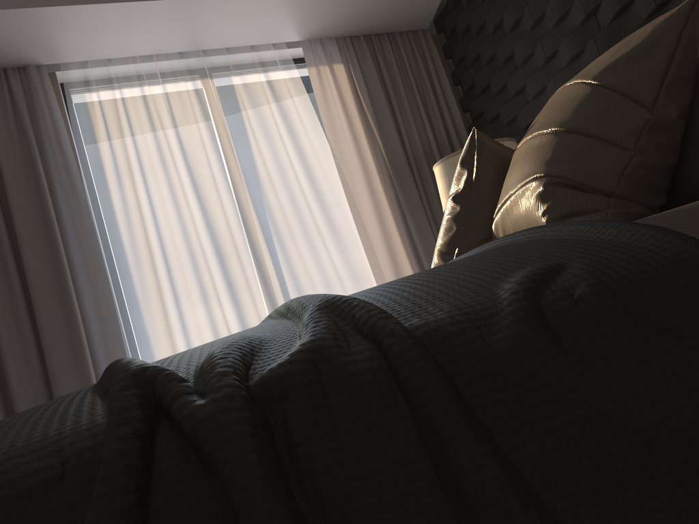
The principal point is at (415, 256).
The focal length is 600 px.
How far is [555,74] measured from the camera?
3024mm

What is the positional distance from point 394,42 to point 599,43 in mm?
2012

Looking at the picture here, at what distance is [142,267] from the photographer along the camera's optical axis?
10.9 ft

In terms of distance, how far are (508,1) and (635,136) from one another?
2.38 meters

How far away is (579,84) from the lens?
126 cm

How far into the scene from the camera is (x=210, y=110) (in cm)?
364

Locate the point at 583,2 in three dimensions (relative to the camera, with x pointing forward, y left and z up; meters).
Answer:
(2.60, -0.73, 1.10)

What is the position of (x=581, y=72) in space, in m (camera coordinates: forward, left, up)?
(1.31, -0.36, 0.40)

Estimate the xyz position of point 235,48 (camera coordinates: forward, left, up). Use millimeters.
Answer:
(3799, 1135, 1312)

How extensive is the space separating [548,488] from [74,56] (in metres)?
3.81

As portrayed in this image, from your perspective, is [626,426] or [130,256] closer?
[626,426]

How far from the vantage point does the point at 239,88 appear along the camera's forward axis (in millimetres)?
3798

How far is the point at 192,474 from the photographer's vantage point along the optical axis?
332 mm

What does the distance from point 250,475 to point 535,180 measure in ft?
3.30

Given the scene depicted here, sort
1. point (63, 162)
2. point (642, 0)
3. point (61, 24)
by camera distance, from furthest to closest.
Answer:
1. point (63, 162)
2. point (61, 24)
3. point (642, 0)

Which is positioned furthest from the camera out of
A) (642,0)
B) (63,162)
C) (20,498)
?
(63,162)

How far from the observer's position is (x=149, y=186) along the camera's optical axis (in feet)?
11.3

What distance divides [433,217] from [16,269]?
237 centimetres

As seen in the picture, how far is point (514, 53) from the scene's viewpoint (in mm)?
3342

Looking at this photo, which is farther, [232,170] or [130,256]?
[232,170]

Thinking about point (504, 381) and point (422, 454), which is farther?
point (504, 381)

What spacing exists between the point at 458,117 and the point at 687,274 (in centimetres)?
394

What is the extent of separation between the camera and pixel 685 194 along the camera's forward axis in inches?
50.4
